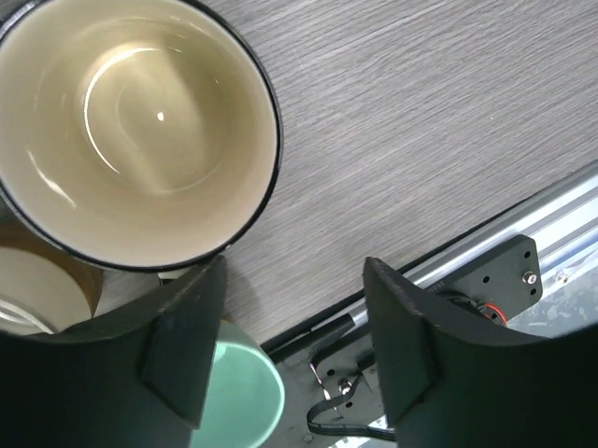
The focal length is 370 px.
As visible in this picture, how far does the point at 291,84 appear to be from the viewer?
0.660 feet

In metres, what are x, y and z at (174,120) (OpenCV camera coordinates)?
(-0.063, -0.051, 0.181)

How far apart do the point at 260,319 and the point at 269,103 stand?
6.50 inches

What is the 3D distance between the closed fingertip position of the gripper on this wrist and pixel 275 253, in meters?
0.085

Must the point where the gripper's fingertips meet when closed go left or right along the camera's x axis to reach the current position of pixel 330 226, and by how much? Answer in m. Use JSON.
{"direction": "right", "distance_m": 0.022}

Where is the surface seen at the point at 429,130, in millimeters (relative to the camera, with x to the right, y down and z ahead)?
(83, -60, 235)

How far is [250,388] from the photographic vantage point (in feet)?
0.714

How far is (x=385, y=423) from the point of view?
0.314 meters

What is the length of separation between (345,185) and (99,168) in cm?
13.7

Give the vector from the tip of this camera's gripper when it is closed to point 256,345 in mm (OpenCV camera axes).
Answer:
(-20, 45, 38)

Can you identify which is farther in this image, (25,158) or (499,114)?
(499,114)

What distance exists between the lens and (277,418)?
0.200 meters

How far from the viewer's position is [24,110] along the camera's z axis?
113mm

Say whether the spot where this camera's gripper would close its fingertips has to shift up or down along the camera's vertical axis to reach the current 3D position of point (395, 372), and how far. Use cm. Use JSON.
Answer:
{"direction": "down", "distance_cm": 2.5}

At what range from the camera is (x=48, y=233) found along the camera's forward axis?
114 millimetres

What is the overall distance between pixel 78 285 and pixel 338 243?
5.90 inches

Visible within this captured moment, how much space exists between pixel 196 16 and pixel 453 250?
23.6 centimetres

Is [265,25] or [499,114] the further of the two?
[499,114]

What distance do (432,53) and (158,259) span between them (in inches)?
7.62

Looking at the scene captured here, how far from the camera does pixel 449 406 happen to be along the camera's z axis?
68 millimetres

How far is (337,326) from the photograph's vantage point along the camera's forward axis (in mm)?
266

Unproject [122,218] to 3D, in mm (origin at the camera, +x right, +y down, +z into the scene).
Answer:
(-70, -2, 144)

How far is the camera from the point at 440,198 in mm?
255

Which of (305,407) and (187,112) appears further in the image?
(305,407)

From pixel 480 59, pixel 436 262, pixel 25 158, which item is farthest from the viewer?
pixel 436 262

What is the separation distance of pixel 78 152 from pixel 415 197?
197mm

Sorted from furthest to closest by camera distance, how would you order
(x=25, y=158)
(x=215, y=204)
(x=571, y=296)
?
(x=571, y=296) → (x=215, y=204) → (x=25, y=158)
